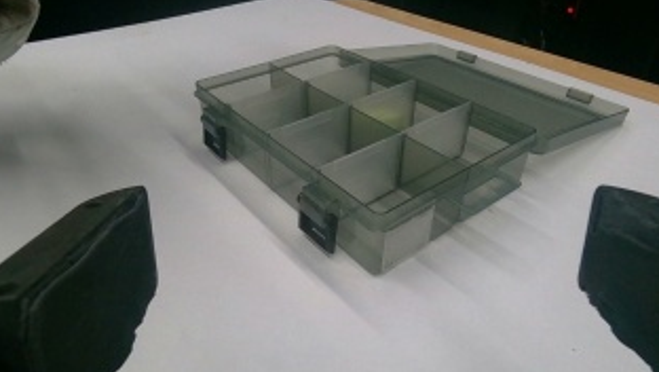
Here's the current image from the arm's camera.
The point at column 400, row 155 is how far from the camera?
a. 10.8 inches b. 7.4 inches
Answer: a
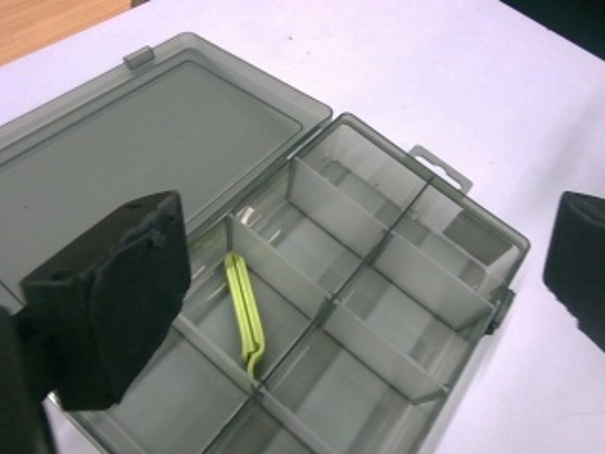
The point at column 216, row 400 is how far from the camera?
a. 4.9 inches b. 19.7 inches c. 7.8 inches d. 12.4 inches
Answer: c
